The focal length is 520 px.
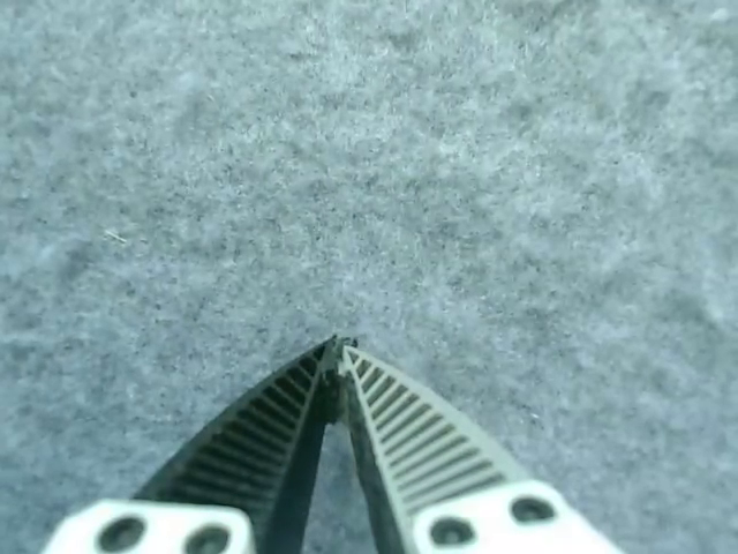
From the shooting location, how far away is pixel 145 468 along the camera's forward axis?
0.439 ft

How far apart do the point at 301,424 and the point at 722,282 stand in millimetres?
113

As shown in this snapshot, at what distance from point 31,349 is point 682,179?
0.578ft

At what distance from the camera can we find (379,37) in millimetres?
142

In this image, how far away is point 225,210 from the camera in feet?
0.456

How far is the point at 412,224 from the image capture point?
138 mm

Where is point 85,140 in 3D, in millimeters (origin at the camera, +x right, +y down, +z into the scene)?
(-76, -37, 141)

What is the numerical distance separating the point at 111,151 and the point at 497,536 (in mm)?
131

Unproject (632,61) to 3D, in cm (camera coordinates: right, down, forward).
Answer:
(7.1, -5.8, 14.0)

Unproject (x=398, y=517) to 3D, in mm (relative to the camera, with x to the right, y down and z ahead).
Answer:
(4, 37, 80)

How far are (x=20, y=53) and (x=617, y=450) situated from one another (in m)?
0.192

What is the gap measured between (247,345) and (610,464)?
9.7cm

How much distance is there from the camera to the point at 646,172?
0.452 feet

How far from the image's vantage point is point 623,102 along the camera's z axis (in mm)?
140

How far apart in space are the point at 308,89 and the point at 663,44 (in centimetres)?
9.7

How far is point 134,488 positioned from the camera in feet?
0.435

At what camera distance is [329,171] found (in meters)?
0.139

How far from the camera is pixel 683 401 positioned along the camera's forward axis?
5.23 inches
